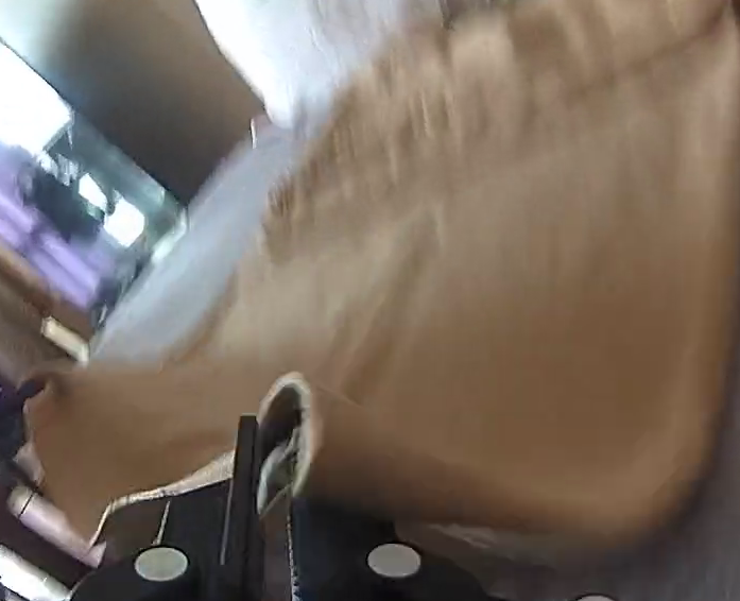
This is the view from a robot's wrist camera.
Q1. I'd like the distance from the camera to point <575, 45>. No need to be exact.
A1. 14 inches

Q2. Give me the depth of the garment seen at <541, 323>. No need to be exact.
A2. 9 inches

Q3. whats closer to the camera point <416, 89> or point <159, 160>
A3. Point <416, 89>

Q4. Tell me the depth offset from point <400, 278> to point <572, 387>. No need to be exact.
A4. -5 inches

